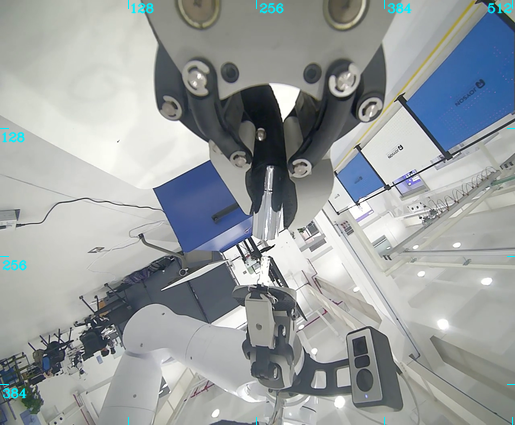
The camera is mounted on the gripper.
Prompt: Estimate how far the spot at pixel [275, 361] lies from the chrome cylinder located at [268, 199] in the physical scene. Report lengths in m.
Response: Approximately 0.16 m

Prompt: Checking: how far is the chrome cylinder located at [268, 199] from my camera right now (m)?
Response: Approximately 0.12 m

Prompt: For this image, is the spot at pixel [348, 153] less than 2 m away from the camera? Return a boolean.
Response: False

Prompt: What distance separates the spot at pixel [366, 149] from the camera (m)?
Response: Approximately 4.07 m

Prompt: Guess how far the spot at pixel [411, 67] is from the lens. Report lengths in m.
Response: Approximately 2.16 m

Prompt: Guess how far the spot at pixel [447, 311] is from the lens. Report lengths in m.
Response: Approximately 3.99 m

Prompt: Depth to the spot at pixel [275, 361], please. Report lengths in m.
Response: Approximately 0.17 m

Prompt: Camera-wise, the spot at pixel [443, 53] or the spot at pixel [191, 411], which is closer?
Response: The spot at pixel [443, 53]

